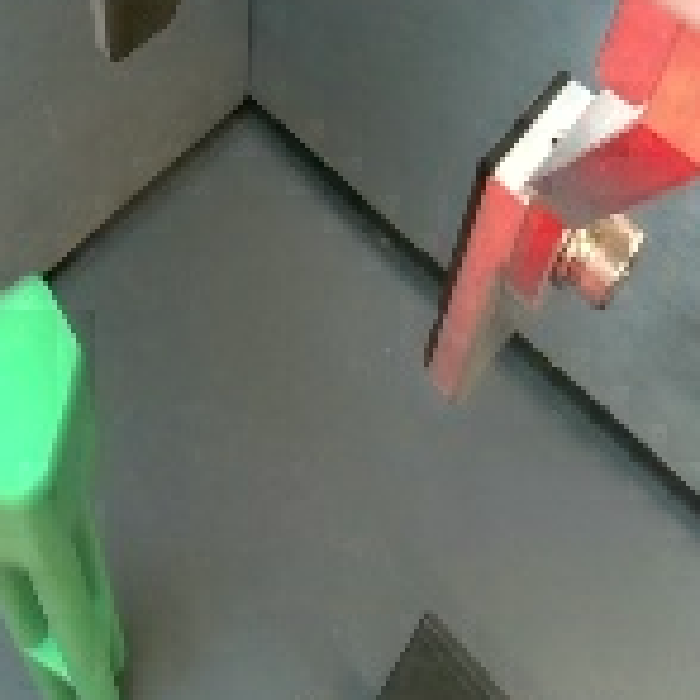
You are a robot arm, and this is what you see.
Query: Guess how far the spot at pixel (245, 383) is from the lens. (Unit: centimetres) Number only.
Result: 33.2
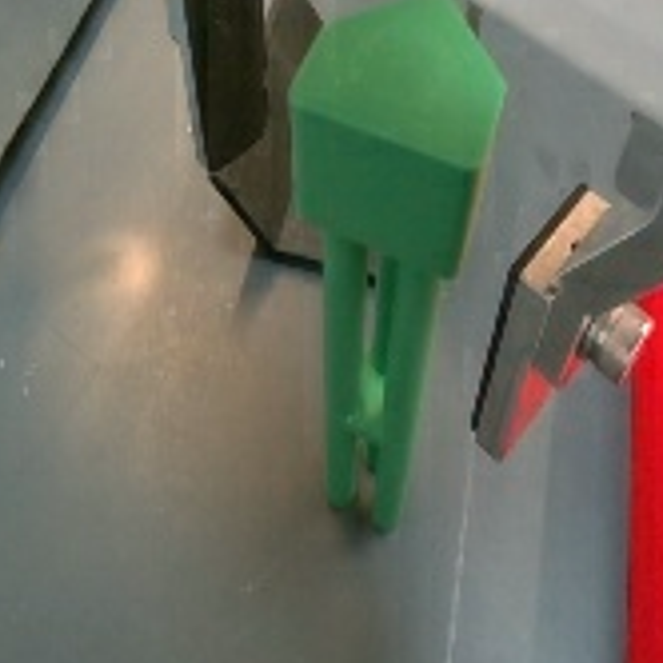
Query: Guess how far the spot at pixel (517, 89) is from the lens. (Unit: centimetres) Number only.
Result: 35.8
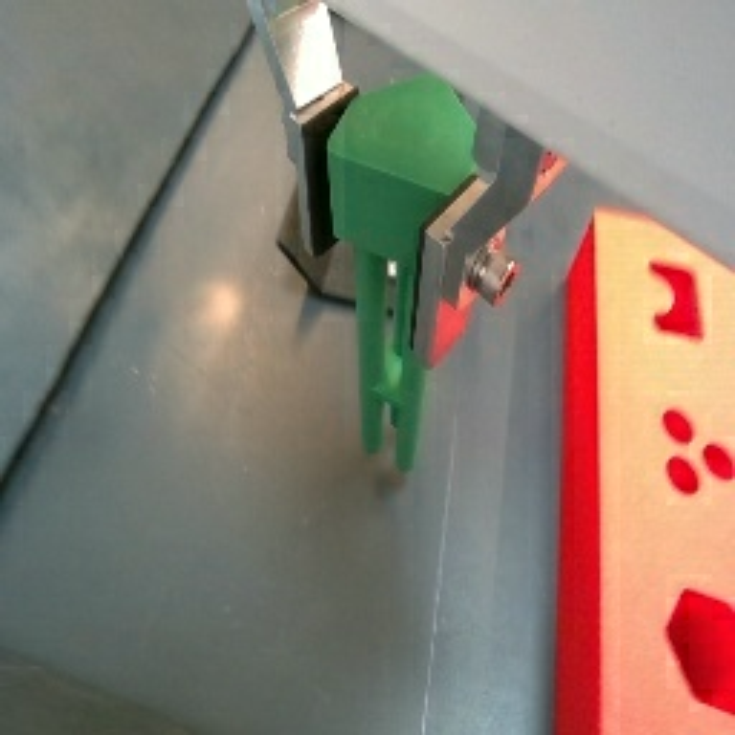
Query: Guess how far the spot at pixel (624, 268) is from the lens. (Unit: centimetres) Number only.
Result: 26.2
